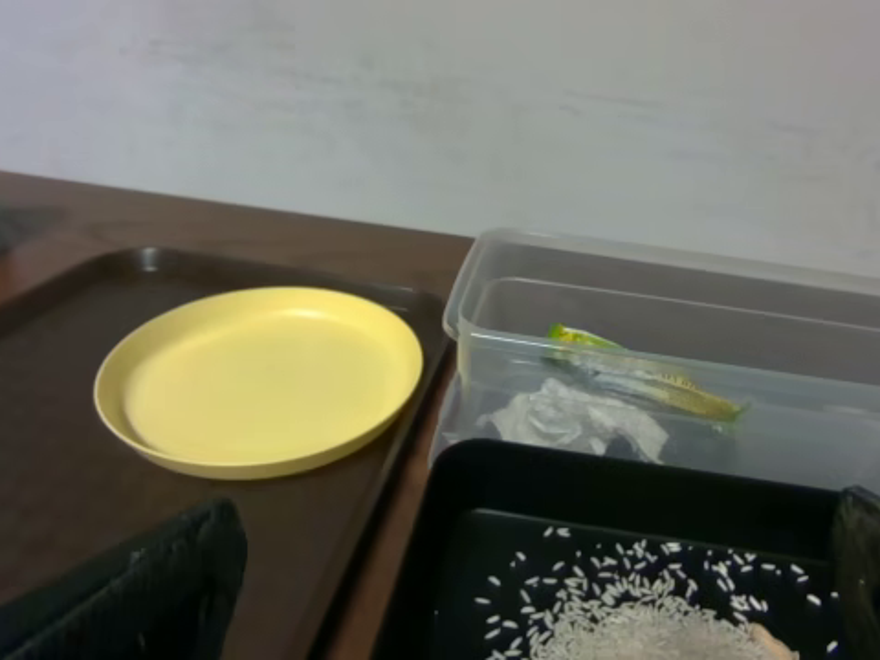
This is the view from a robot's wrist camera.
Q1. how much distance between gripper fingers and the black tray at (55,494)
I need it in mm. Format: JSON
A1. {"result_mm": 306}

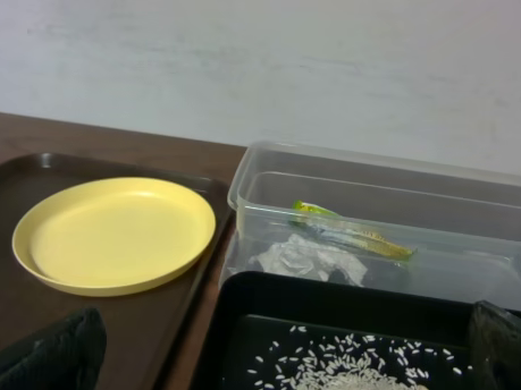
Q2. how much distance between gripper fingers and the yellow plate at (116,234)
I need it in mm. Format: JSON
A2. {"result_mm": 328}

